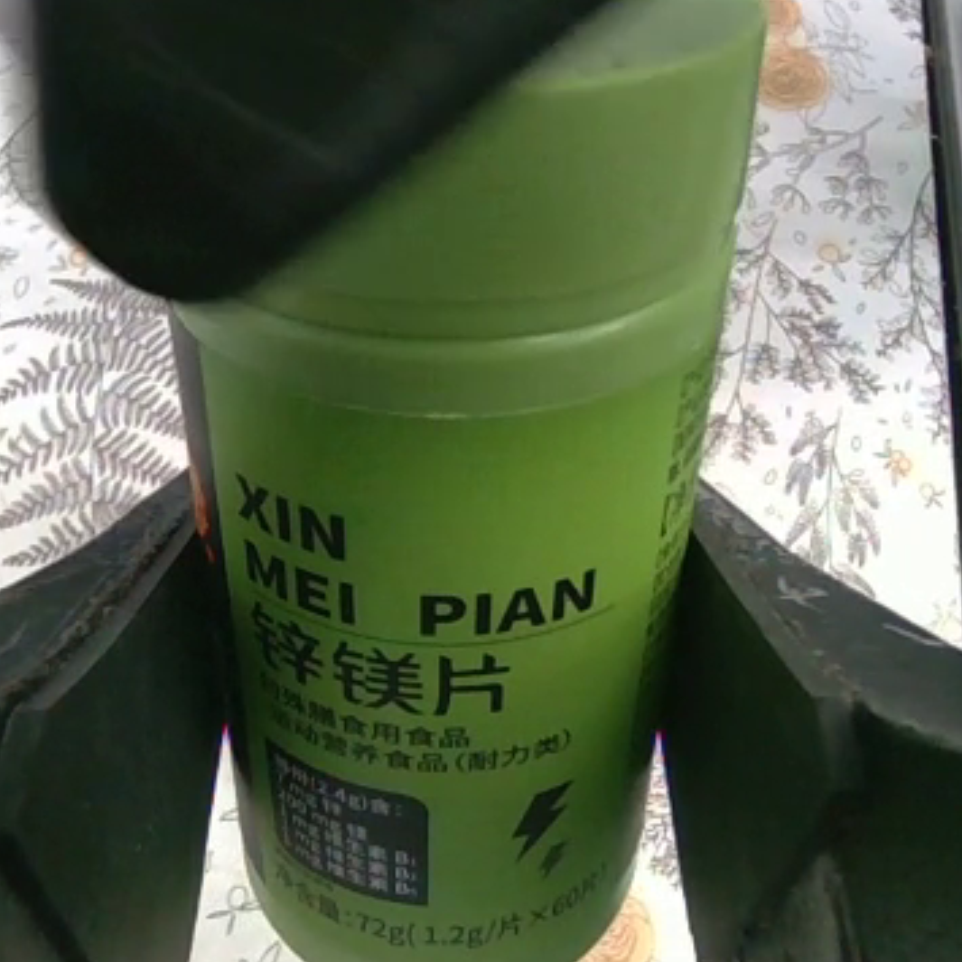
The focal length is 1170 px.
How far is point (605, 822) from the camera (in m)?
0.118
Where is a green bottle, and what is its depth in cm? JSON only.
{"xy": [451, 388], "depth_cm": 8.5}
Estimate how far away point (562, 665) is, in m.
0.102
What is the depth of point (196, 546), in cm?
11.5
